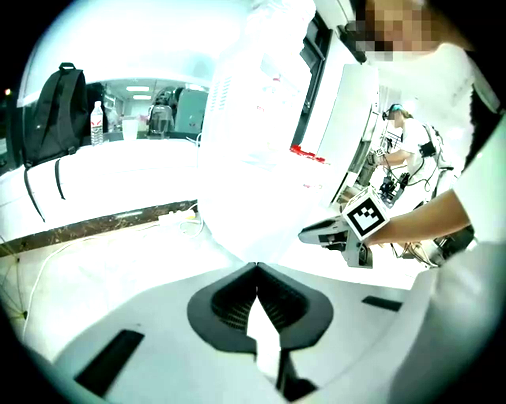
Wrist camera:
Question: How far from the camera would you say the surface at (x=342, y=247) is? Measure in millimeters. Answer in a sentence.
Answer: The depth is 229 millimeters.

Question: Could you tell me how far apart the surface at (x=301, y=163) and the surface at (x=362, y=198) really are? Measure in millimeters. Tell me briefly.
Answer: Close to 642 millimeters.

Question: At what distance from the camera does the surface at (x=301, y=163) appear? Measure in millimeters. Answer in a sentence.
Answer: That's 745 millimeters.

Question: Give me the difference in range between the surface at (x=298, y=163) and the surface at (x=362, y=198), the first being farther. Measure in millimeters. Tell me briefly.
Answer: Just about 572 millimeters.

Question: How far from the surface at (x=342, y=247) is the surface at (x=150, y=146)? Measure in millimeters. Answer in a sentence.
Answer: The distance is about 731 millimeters.

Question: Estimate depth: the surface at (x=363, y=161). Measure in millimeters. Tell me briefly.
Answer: Roughly 1212 millimeters.

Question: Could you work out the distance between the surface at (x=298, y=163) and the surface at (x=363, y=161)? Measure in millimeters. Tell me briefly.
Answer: Roughly 1270 millimeters.

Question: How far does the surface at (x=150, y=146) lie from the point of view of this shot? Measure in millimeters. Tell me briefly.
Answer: Looks like 372 millimeters.

